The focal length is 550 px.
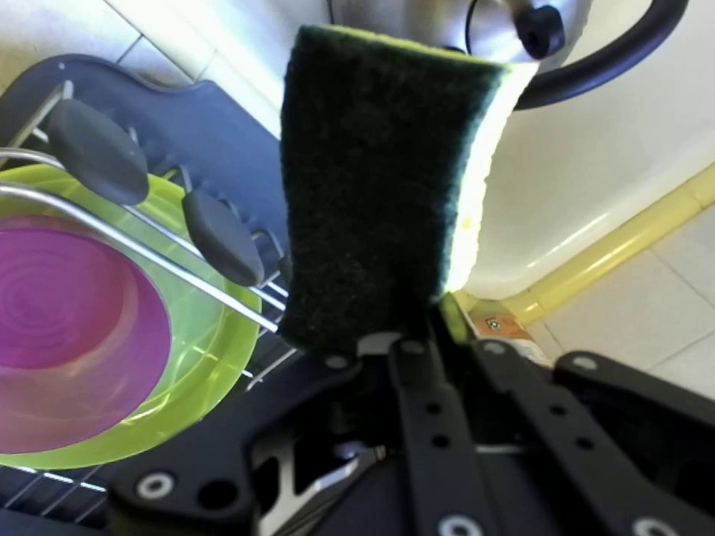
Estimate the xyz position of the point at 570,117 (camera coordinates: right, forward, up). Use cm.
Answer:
(17.5, 46.6, 12.5)

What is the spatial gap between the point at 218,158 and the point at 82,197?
9.1 centimetres

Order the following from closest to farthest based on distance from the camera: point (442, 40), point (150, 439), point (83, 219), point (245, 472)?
point (245, 472), point (83, 219), point (150, 439), point (442, 40)

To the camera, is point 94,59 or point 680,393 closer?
point 680,393

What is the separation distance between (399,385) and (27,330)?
254 millimetres

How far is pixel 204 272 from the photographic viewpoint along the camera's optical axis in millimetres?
273

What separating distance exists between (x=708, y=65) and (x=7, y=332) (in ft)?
1.838

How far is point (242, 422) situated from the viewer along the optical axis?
0.098 metres

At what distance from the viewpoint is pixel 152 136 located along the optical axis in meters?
0.297

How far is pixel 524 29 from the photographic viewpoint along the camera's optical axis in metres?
0.352

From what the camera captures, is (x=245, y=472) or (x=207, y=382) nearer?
(x=245, y=472)

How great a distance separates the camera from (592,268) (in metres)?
0.509

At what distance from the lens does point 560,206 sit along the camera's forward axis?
0.494 meters

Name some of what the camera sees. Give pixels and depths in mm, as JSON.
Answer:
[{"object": "sponge", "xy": [372, 179], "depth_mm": 141}, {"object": "dishrack", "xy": [227, 138], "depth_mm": 311}]

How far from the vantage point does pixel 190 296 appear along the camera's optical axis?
31.3 centimetres

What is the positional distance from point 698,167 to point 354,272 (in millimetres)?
445

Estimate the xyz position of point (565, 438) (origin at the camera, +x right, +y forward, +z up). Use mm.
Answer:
(34, 92, -28)

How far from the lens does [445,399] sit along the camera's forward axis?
0.333 feet
